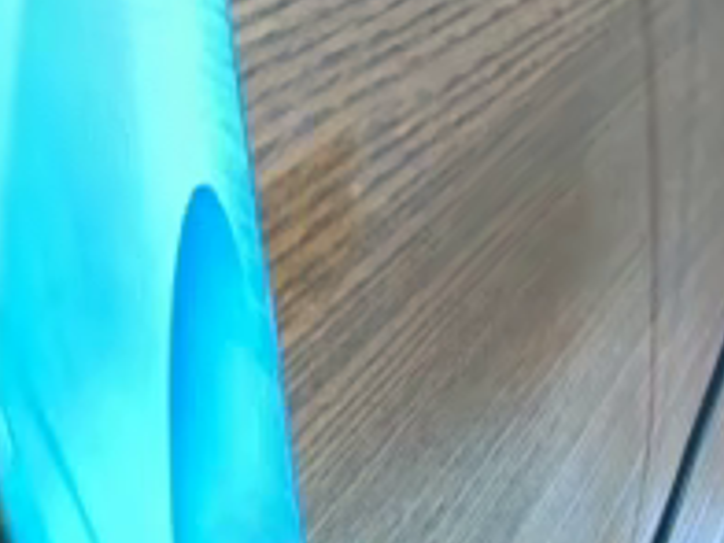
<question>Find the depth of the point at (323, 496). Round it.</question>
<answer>14 centimetres</answer>
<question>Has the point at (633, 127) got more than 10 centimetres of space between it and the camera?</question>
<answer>yes</answer>
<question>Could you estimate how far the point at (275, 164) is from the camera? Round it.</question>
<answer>12 centimetres</answer>
